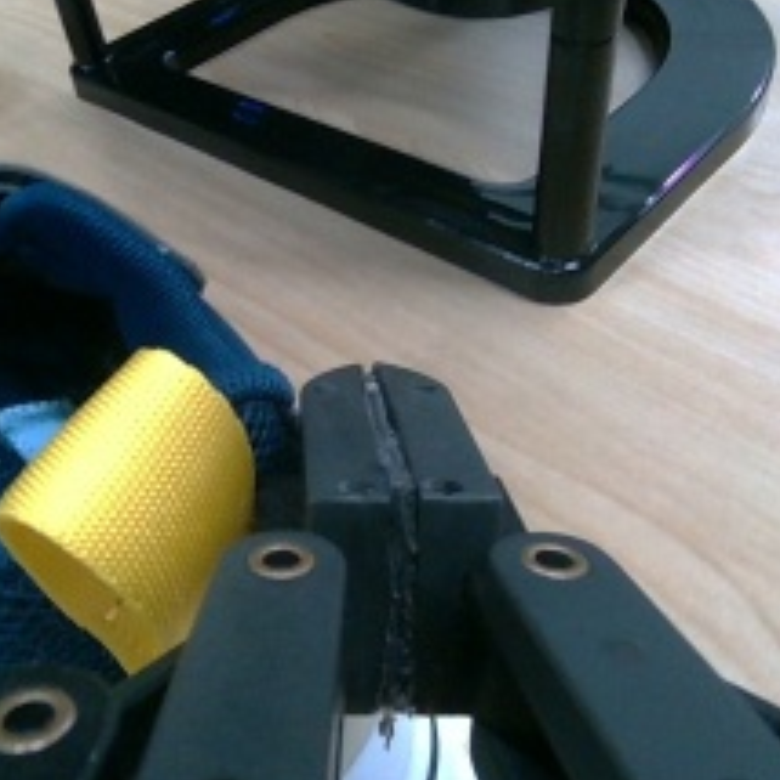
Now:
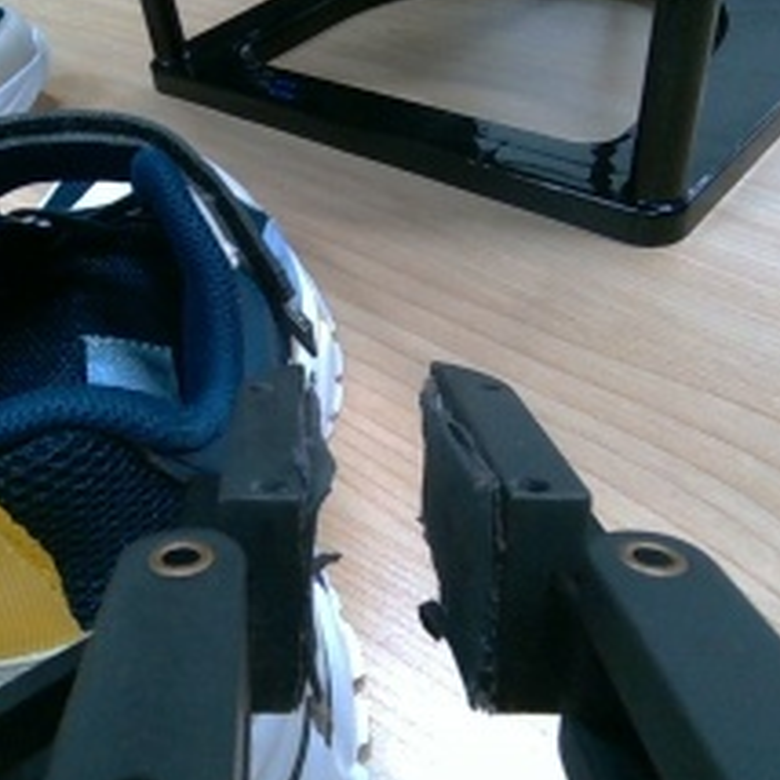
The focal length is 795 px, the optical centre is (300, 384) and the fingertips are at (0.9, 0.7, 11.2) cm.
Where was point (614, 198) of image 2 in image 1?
[519, 252]
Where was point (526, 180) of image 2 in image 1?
[435, 224]
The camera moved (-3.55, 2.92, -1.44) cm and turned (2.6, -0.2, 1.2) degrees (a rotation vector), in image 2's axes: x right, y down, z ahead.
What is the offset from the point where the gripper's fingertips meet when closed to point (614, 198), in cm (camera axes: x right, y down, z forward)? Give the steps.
Same point in image 1: (519, 252)
Lens distortion: small
Without the rotation = (519, 252) rotated by (-2.6, 0.2, -1.2) degrees = (518, 284)
Disparity in x = 518 - 614 = -96 px
Pixels from centre = 518 - 300 = 218 px
Depth = (focal length * move right - pixels from centre * move ahead) / disparity = (795 * (-3.55) - 218 * (-1.44)) / (-96) = (-2822.25 - (-313.92)) / (-96) = -2508.33 / (-96) = 26.1 cm
Right of the camera = (x - centre x) * depth / focal length = (614 - 300) * 26.1 / 795 = 10.3 cm
Down from the camera = (y - centre y) * depth / focal length = (198 - 384) * 26.1 / 795 = -6.1 cm
From the fingertips = (right, down, depth) - fingertips = (10.3, -6.1, 26.1) - (0.9, 0.7, 11.2) = (9.4, -6.8, 14.9) cm
Between the fingers? no
